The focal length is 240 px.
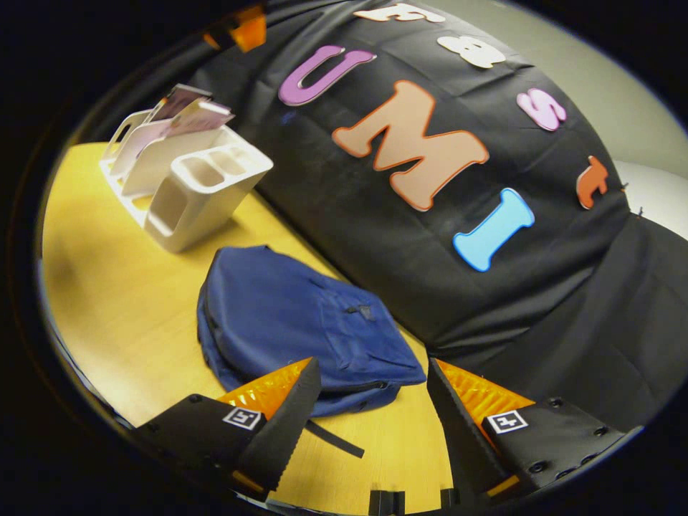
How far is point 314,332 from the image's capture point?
305 millimetres

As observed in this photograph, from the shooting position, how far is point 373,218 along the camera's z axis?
0.671 metres

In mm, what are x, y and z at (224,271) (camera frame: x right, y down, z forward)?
(-155, 19, 270)

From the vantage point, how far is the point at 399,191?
2.060ft

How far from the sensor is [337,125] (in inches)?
22.80

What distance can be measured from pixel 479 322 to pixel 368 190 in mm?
667

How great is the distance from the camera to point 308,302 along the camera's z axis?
0.355 metres

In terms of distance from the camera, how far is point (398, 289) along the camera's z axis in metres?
0.742

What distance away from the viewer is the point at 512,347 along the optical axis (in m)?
0.674

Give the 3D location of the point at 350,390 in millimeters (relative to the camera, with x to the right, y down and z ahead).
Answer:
(0, 193, 254)

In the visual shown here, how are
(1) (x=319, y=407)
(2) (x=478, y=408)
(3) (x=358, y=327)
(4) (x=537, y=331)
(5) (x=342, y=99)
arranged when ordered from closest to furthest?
(2) (x=478, y=408)
(1) (x=319, y=407)
(3) (x=358, y=327)
(5) (x=342, y=99)
(4) (x=537, y=331)

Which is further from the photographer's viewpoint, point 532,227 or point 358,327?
point 532,227

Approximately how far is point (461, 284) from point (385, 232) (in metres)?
0.330

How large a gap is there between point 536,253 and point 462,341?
479mm

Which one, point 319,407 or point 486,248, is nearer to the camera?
point 319,407

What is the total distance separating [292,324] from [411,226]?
1.644 ft

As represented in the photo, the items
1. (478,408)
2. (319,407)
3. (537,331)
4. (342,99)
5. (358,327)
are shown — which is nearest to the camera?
(478,408)

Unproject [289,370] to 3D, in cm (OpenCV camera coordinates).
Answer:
(-3.5, 7.4, 11.9)

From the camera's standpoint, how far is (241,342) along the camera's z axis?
0.216m

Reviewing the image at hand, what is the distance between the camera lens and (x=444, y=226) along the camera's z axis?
64.3 centimetres

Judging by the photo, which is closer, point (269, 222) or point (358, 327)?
point (358, 327)

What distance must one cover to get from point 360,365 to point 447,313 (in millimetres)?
565

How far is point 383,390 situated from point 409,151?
650mm
